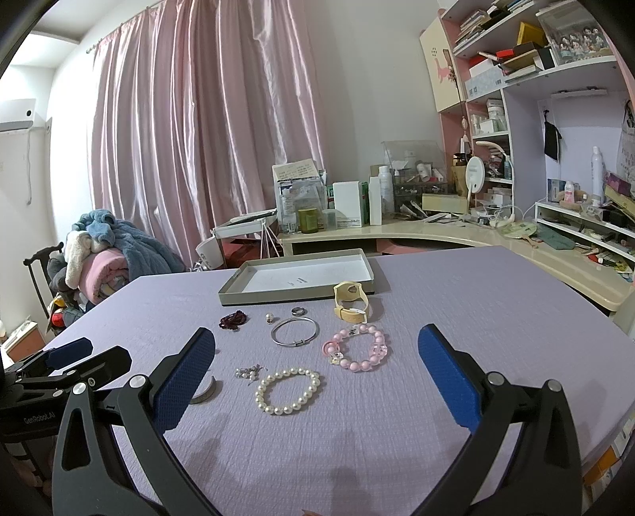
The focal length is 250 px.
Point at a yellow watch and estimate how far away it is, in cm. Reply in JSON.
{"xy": [351, 301], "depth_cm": 41.2}
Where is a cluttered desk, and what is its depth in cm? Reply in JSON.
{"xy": [436, 232], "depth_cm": 79.3}
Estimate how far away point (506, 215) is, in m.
0.77
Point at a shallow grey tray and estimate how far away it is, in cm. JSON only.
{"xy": [234, 284], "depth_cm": 51.9}
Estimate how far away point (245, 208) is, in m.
1.25
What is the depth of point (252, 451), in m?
0.17
